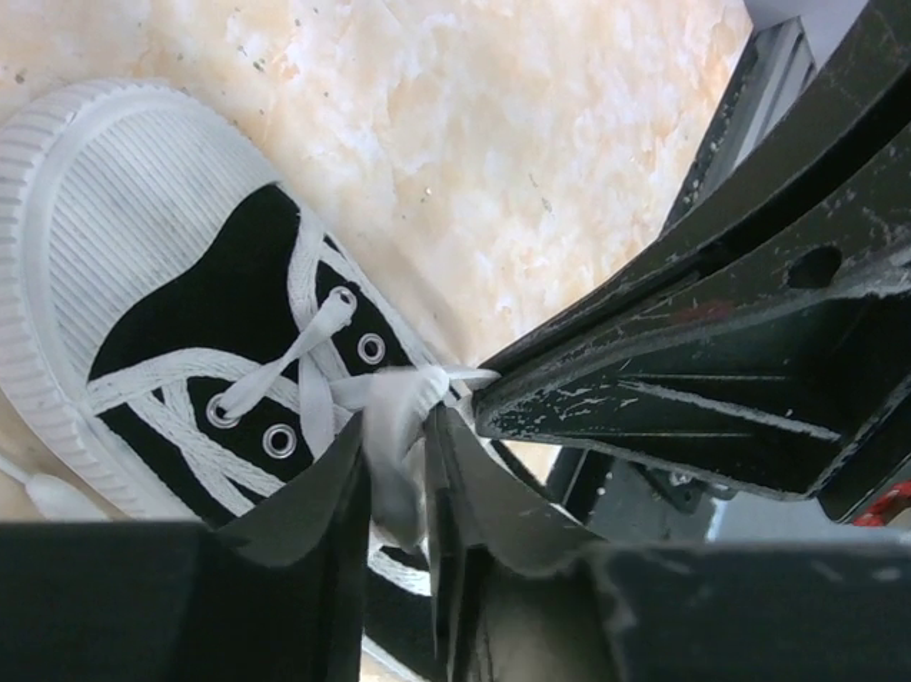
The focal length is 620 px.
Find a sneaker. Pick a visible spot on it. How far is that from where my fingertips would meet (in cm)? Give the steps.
Where the fingertips would meet: pixel (406, 424), depth ~ 14.9 cm
Sneaker: pixel (183, 322), depth ~ 15.2 cm
Forward = object depth - fingertip depth = 15.2 - 14.9 = 0.3 cm
Right of the fingertips ~ -5.5 cm
Down from the fingertips ~ -2.4 cm
Distance = sqrt(forward**2 + right**2 + down**2) = sqrt(0.3**2 + (-5.5)**2 + (-2.4)**2) = 6.0 cm
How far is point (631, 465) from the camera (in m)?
0.347
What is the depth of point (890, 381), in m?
0.118
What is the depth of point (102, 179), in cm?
14.0
